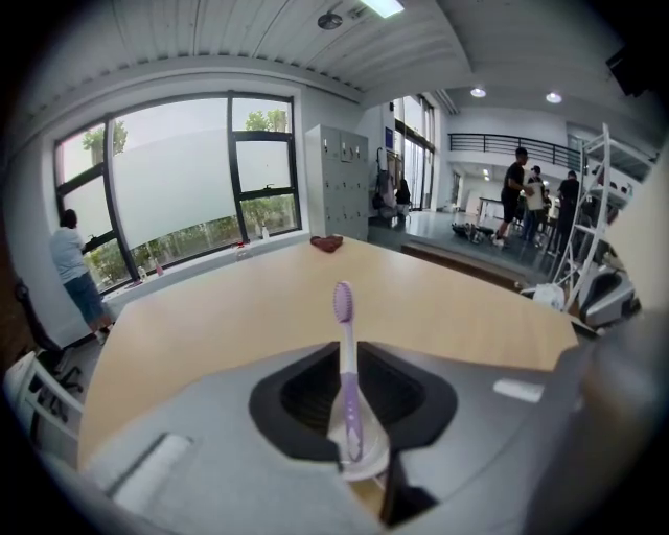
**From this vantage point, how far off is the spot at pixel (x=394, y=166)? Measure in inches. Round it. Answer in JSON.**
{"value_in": 99}

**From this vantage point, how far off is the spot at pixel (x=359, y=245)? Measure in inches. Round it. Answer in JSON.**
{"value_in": 27}

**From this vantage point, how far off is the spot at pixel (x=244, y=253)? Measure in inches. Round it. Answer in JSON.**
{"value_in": 66}

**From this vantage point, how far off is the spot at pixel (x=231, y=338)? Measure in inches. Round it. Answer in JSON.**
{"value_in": 9}

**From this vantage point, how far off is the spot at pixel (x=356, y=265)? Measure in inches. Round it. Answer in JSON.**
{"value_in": 20}

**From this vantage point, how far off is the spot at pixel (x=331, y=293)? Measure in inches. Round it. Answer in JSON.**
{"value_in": 15}

